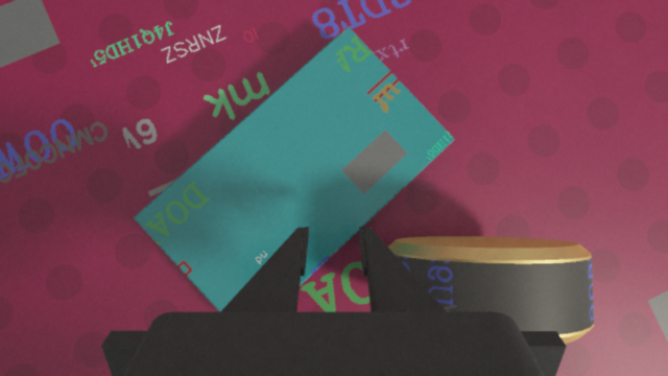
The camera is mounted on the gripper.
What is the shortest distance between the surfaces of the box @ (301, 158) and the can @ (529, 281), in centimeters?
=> 1.6
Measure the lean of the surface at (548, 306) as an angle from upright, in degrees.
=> 82
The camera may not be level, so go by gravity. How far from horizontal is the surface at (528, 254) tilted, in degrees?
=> 45
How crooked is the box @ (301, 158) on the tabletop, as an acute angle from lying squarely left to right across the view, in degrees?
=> 43
